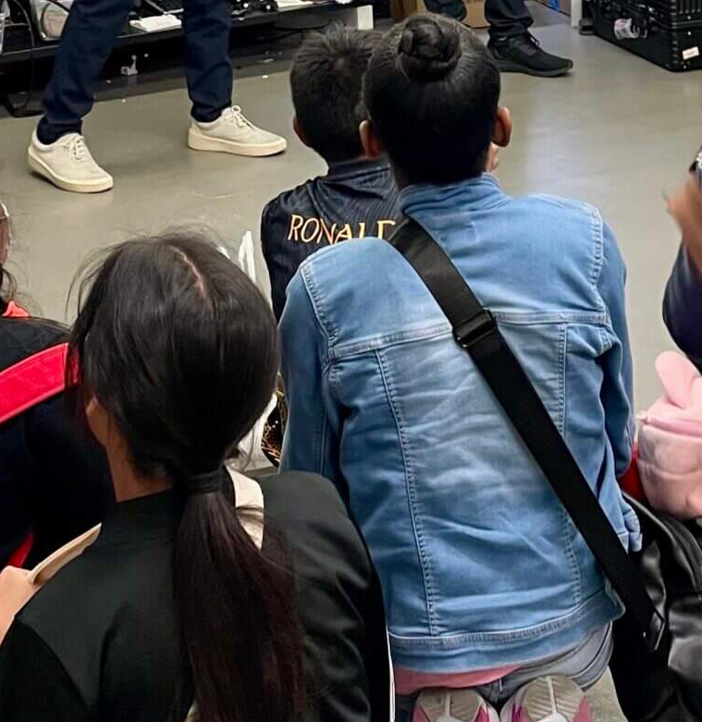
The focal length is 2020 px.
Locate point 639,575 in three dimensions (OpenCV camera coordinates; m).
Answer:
(0.31, 0.23, 2.19)

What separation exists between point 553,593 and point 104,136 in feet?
11.4

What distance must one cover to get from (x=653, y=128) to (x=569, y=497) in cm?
325

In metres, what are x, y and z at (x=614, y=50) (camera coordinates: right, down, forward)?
(0.80, -0.94, 6.05)

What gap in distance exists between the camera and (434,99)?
210 cm

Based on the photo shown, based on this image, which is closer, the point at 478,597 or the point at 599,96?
the point at 478,597

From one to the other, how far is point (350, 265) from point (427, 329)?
0.36ft

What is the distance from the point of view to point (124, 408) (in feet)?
5.47

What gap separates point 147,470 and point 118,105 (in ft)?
13.5

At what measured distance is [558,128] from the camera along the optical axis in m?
5.25

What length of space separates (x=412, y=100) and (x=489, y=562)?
49 centimetres

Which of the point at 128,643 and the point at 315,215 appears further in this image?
the point at 315,215

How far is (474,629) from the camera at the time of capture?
214 cm

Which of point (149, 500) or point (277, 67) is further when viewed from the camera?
point (277, 67)

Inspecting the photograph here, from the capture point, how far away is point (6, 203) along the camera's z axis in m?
4.83

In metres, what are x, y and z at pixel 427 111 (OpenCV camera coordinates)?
(0.08, -0.26, 2.10)

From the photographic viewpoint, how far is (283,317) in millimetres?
2116

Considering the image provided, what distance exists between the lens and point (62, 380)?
209 centimetres

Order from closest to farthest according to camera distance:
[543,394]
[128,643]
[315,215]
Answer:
[128,643]
[543,394]
[315,215]

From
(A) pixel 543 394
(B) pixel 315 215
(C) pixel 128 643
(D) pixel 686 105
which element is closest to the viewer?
(C) pixel 128 643

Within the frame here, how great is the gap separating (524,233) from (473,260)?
0.06 m

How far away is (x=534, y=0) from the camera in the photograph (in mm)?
6712

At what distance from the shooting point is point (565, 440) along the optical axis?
83.9 inches
